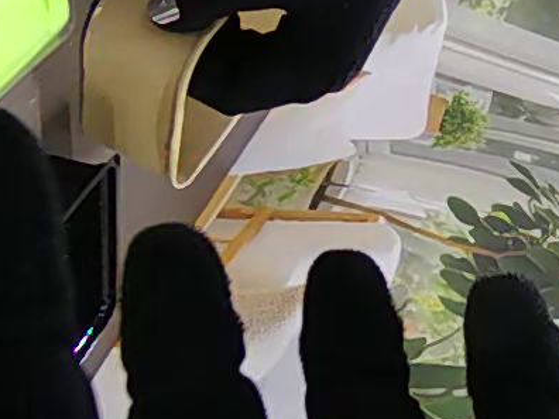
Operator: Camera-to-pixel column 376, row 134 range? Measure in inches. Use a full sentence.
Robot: Pixel column 376, row 134 sits 32.5 inches from the camera.
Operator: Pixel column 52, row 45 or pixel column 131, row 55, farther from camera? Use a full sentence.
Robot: When pixel column 52, row 45 and pixel column 131, row 55 are compared by camera distance, the farther is pixel column 131, row 55.
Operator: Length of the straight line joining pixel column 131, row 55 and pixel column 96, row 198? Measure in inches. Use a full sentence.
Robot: Pixel column 131, row 55 and pixel column 96, row 198 sit about 3.0 inches from each other.
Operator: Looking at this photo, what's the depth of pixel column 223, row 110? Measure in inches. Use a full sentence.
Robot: Pixel column 223, row 110 has a depth from the camera of 16.4 inches.
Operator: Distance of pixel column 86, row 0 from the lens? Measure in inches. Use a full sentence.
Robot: Pixel column 86, row 0 sits 15.9 inches from the camera.
